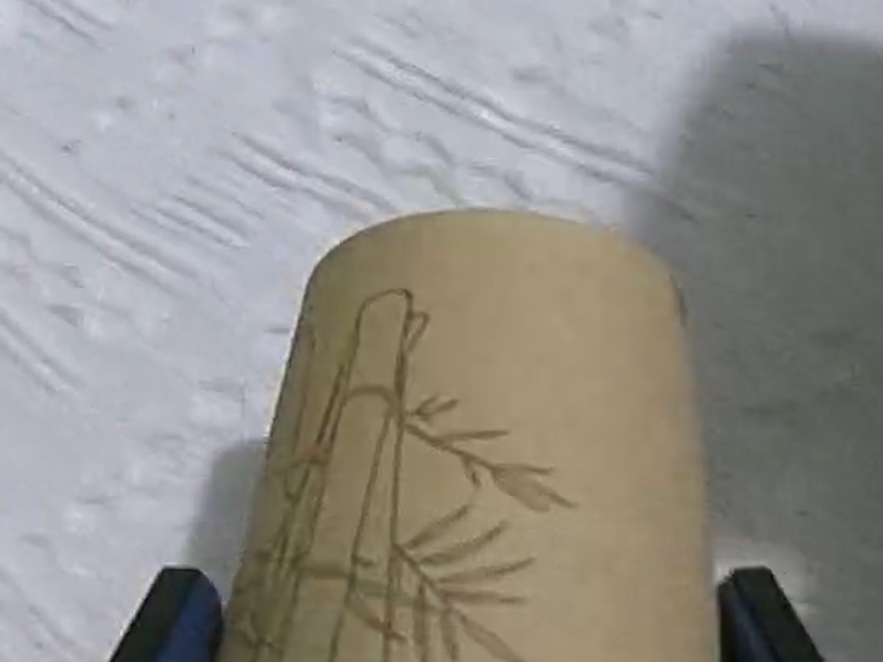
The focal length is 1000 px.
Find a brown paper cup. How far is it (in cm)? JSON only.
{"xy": [490, 589], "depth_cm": 9.2}
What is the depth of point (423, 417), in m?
0.104
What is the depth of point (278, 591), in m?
0.099
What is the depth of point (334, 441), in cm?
10.7
